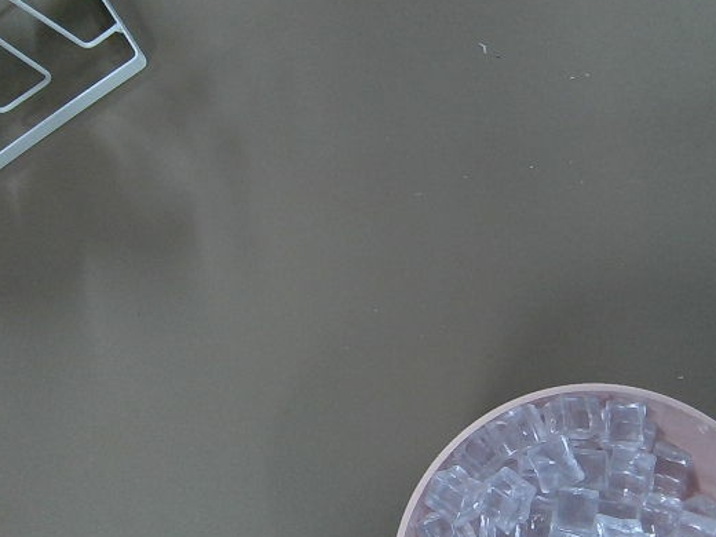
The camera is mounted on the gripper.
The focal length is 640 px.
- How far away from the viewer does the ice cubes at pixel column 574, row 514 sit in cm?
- Around 33.2 cm.
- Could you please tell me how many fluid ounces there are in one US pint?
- There are 16 US fluid ounces in one US pint.
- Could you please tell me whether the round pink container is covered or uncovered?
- Uncovered at the top
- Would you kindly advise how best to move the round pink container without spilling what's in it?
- Grip it securely by the side, keep it level and move it slowly.
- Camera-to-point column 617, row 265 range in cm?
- Around 40.1 cm.
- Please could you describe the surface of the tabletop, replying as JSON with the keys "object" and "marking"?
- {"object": "tabletop", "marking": "plain with a few small pale specks"}
